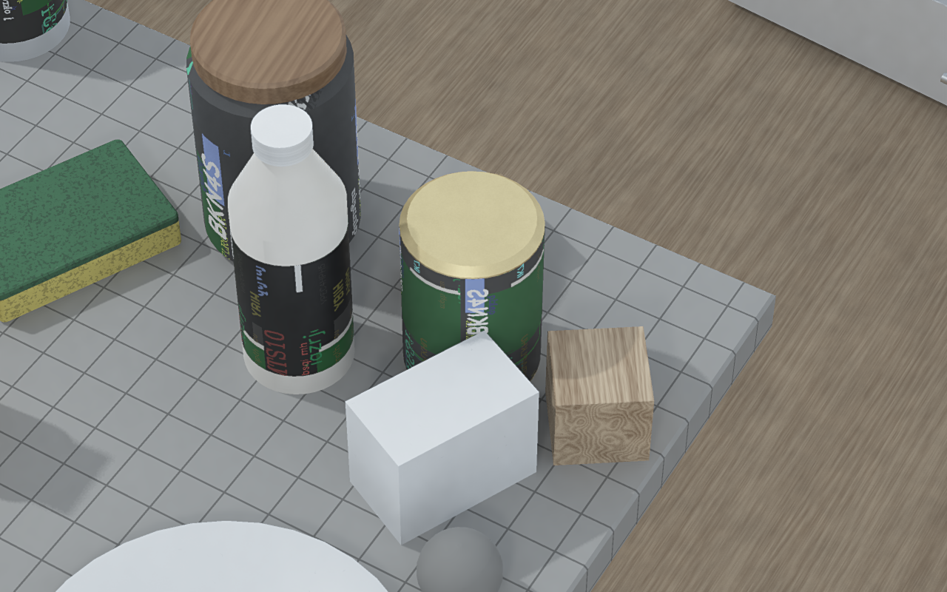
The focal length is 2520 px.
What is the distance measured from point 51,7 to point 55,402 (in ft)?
0.921

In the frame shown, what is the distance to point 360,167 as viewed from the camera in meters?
1.452

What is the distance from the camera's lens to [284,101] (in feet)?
4.259

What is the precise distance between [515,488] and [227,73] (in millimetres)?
260

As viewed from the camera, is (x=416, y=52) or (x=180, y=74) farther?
(x=416, y=52)

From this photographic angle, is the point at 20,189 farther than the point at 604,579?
No

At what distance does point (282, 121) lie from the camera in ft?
4.049

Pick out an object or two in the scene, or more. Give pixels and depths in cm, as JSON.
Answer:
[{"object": "bottle", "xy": [291, 258], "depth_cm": 126.0}, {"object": "block", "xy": [442, 436], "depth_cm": 123.8}]

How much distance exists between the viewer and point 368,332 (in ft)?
4.492

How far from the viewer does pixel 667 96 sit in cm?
273.9

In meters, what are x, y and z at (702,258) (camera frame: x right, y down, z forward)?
(0.235, -0.038, 2.581)

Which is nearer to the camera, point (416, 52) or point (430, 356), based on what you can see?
point (430, 356)

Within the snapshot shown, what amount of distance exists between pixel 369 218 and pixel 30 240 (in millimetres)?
190

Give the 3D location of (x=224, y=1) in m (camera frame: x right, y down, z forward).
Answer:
(-0.132, -0.156, 1.331)

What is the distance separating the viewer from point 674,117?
2.718 metres

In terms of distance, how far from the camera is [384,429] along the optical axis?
4.072ft

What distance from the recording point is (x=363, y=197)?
1436 millimetres

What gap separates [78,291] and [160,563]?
202mm
